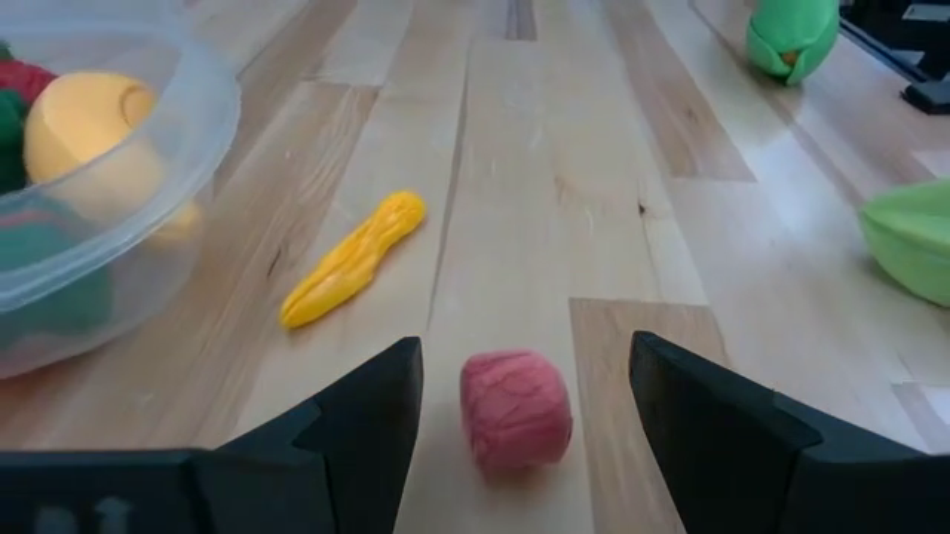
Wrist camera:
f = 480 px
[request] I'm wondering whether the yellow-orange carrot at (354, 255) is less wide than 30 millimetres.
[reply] yes
